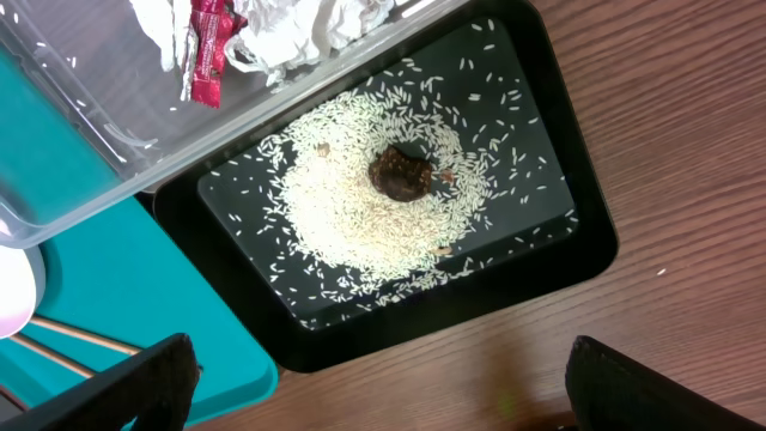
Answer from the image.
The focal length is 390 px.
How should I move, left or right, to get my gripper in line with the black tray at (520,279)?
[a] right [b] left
a
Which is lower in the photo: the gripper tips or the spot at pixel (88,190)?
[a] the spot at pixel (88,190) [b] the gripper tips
b
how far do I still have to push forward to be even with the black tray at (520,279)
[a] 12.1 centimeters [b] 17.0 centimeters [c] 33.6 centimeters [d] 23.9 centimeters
b
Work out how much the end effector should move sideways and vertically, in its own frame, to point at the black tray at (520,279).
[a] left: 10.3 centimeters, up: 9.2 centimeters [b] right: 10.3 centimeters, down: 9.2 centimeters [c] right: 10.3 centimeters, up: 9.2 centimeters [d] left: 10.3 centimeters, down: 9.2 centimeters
b
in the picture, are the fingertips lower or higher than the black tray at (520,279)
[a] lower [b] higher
a
